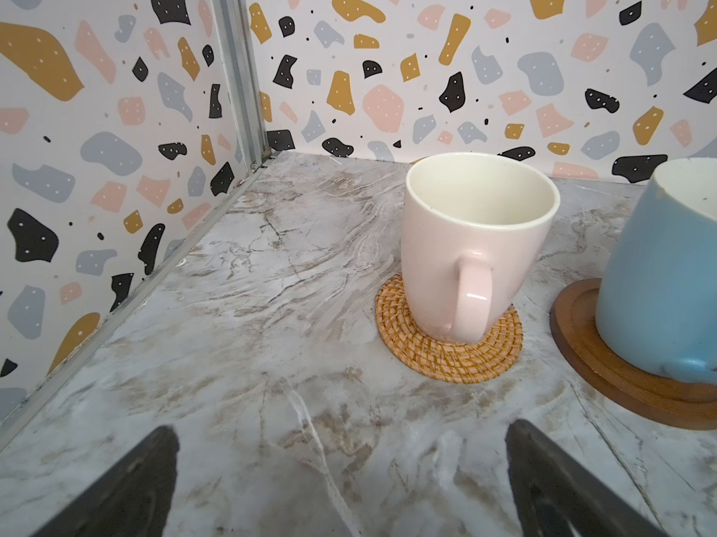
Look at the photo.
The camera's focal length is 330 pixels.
| fingertips to the orange woven coaster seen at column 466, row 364 | 6.2 inches. |
| fingertips to the pale pink cup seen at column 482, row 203 | 7.3 inches. |
